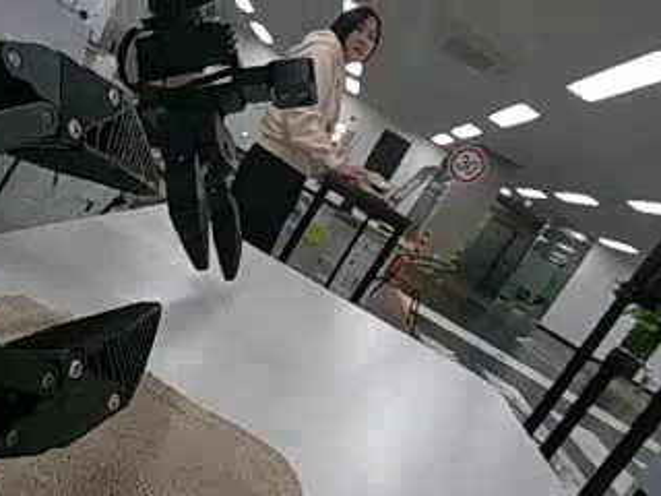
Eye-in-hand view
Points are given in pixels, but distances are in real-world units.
* **line length point 595,273 to point 517,284:** 1.25 m
* **point 517,284 vs point 591,451 farther:** Point 517,284
* **Distance (point 515,21, point 631,131):** 1.92 m
* **distant one of point 631,131, point 525,277:** Point 525,277
